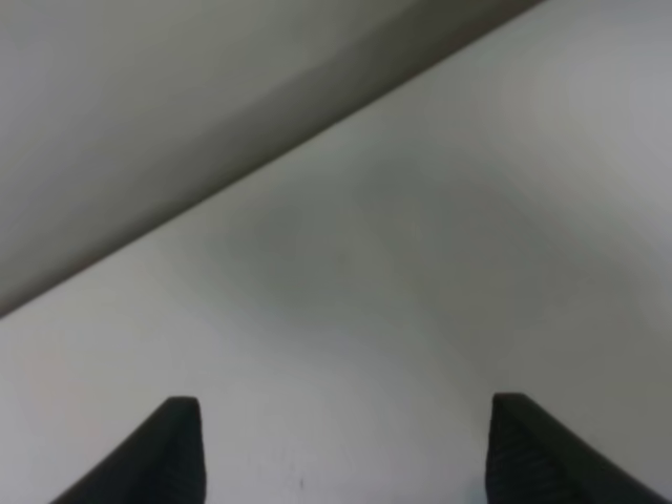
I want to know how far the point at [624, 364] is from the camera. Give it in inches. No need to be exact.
7 inches
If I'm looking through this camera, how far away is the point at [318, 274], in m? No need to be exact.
0.23 meters
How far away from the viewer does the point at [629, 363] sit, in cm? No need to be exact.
19 centimeters
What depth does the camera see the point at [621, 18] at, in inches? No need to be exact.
8 inches
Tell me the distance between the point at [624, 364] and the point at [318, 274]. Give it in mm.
101 millimeters
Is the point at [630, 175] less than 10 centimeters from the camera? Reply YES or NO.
NO
